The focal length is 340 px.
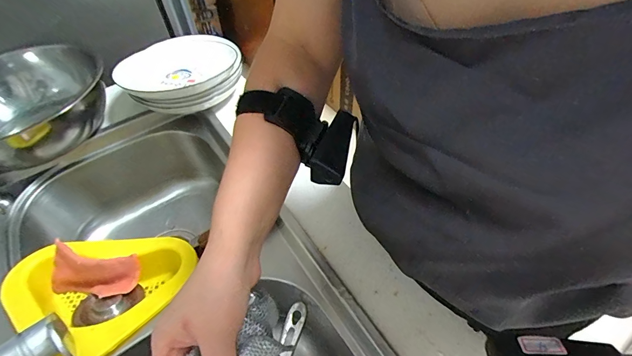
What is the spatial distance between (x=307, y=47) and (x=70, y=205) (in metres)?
0.534

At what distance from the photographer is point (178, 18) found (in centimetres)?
74.9

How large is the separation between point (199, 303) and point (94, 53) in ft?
1.977

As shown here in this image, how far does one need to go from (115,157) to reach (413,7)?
58.8 cm

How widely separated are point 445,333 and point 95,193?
607 mm

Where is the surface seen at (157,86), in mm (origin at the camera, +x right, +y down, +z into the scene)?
(-271, -157, 582)

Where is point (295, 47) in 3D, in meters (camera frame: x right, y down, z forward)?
(-0.017, -0.111, 0.292)

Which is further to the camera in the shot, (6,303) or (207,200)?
(207,200)

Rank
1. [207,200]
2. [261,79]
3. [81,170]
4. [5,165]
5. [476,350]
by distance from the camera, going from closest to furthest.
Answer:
[261,79] → [476,350] → [5,165] → [81,170] → [207,200]

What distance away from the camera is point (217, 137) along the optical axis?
0.636 metres

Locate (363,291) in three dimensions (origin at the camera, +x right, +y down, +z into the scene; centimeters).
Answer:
(5.7, 13.6, 41.1)

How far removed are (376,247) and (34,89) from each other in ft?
2.128

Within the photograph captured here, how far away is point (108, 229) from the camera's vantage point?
63.2 cm

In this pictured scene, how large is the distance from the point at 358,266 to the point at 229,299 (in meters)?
0.223

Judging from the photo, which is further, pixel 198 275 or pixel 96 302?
pixel 96 302

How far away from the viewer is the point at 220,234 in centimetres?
25.5

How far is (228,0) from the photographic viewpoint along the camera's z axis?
1874 millimetres

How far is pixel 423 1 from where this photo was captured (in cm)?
18.4

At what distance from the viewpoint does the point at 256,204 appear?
0.889 ft

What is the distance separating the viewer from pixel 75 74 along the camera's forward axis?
60.2 centimetres

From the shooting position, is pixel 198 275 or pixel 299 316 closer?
pixel 198 275

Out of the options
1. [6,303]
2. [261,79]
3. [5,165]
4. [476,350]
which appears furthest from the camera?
[5,165]

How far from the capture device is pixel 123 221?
65.1cm
